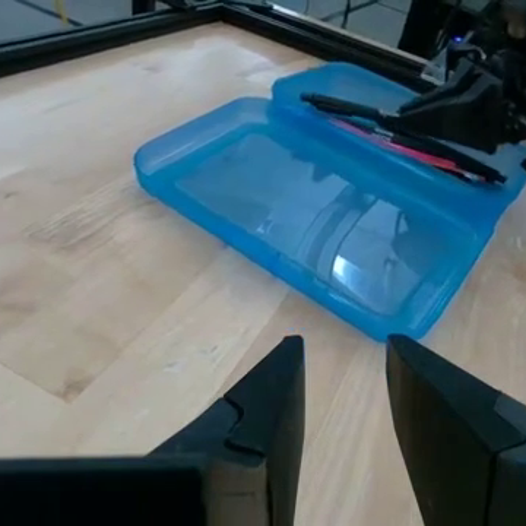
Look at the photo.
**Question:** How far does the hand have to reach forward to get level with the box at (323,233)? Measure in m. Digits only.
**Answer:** 0.21

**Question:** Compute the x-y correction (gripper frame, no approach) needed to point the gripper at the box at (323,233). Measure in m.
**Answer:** 0.01 to the right, 0.03 down

